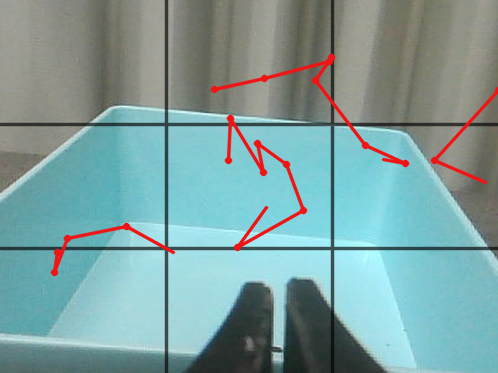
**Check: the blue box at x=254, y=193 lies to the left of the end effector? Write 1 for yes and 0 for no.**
1

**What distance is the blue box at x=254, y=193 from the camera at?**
50.4 cm.

